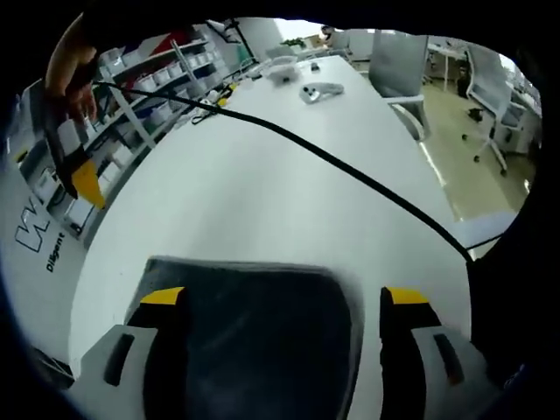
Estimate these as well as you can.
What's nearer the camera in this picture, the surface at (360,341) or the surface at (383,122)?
the surface at (360,341)
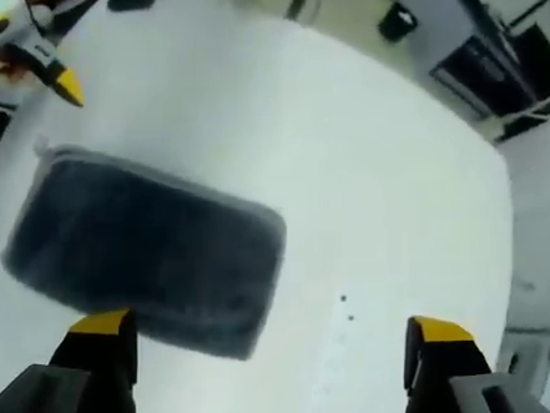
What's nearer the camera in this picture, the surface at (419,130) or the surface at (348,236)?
the surface at (348,236)
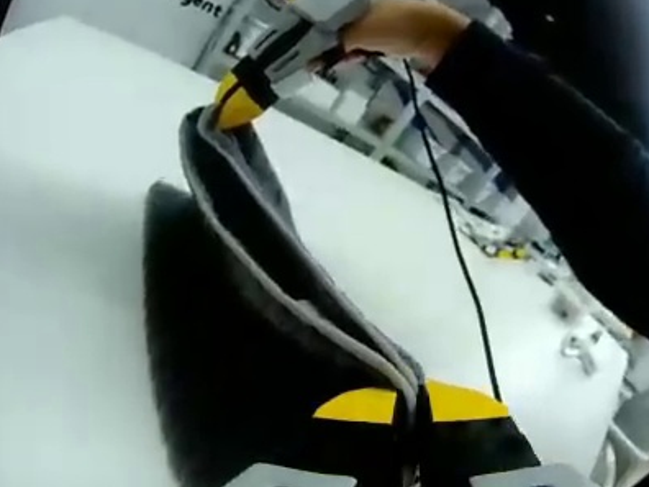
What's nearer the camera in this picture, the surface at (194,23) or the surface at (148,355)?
the surface at (148,355)
